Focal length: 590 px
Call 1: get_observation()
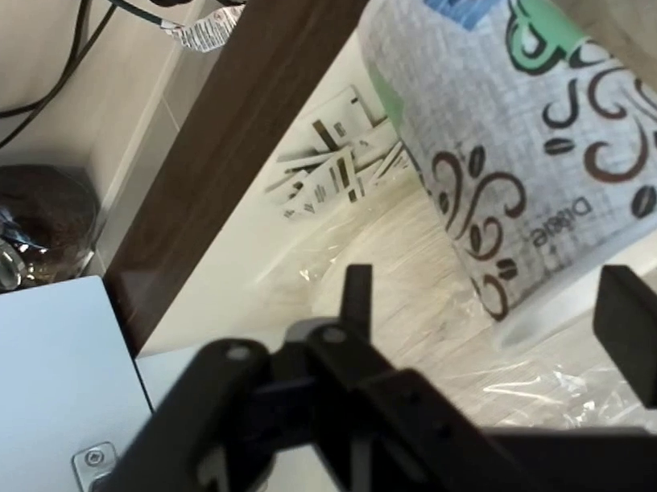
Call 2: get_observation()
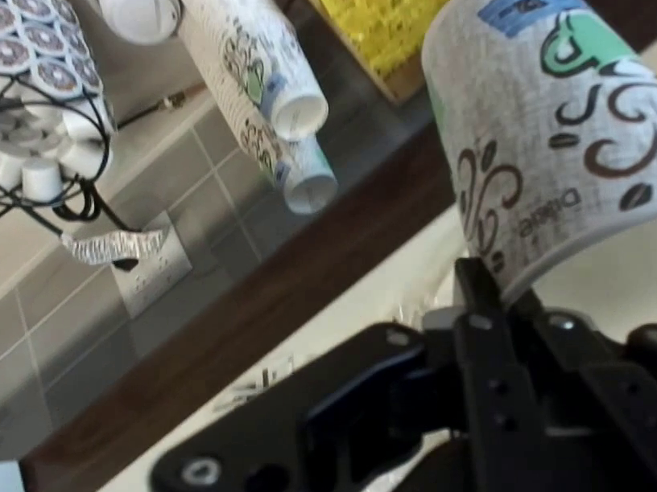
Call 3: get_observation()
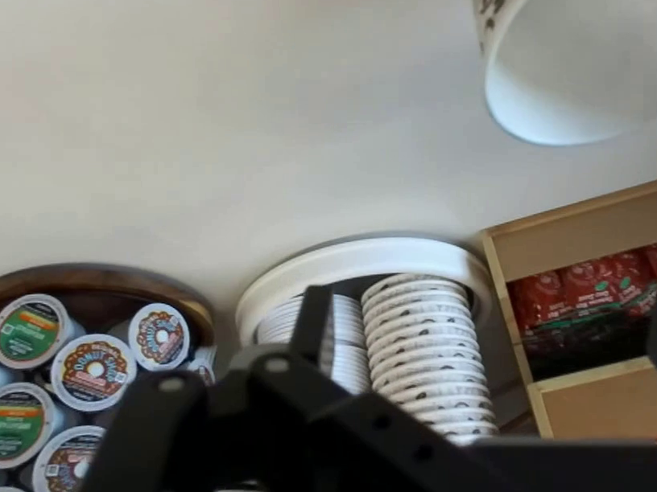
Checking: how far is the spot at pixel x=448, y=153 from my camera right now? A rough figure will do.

Somewhere near 365 millimetres.

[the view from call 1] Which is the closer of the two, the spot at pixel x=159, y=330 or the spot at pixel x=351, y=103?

The spot at pixel x=351, y=103 is closest.

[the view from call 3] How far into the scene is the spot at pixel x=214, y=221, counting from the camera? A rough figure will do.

The depth is 401 millimetres.

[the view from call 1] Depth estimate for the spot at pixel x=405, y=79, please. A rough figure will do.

186 millimetres or so.

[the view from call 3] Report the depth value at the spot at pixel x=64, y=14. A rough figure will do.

The spot at pixel x=64, y=14 sits about 258 millimetres away.

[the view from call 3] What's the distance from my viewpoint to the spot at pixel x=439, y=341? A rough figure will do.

413 millimetres from the camera.

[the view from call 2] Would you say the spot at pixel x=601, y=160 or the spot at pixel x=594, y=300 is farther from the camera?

The farther one is the spot at pixel x=594, y=300.

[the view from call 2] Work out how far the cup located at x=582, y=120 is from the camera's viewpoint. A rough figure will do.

About 144 millimetres from the camera.

